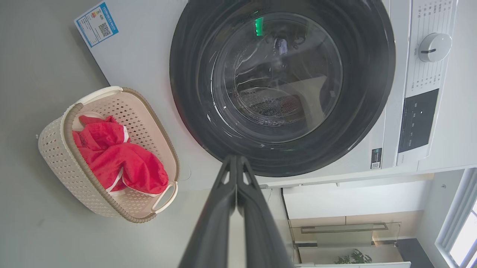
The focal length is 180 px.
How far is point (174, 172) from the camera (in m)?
0.523
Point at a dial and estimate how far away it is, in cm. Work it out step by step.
Pixel: (433, 47)
Opposite edges: (434, 32), (434, 61)
Size in pixels = 61 - 32 = 29 px
Physical size ≈ 5.0 cm
Depth = focal length · physical size / size in pixels = 180 · 5.0 / 29 = 31.0 cm
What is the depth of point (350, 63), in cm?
34.9
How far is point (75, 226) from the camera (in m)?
0.386
